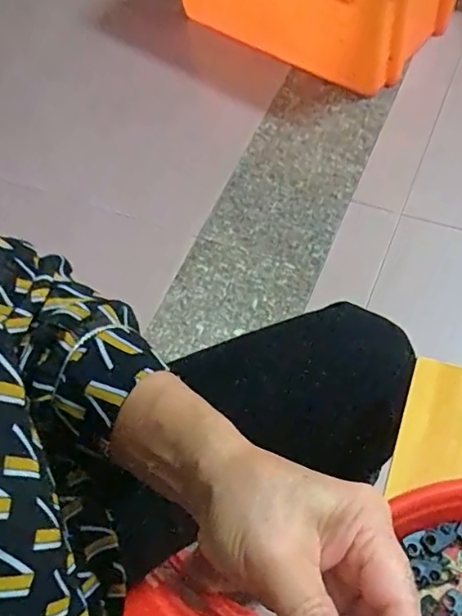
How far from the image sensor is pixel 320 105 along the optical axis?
1261 millimetres

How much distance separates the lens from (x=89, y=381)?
0.308 meters

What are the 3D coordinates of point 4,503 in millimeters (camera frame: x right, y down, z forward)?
(-90, 80, 224)

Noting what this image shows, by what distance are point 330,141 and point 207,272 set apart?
1.313ft

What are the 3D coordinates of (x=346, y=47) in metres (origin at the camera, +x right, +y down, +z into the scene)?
(0.248, -0.526, 1.202)

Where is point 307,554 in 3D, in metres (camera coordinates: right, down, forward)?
(0.030, 0.098, 0.204)

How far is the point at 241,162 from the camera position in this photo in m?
1.178

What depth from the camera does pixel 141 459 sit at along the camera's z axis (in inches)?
11.28

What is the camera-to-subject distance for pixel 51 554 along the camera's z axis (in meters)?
0.241

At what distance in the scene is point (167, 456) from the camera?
268mm

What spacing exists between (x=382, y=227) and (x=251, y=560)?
1.178 meters

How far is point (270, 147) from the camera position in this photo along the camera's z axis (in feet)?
4.033

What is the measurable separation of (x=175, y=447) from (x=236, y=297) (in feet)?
2.499

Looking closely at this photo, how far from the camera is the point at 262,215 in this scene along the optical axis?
3.668 ft

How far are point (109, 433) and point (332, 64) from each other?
1.160 m

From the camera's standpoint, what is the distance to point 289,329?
460 millimetres
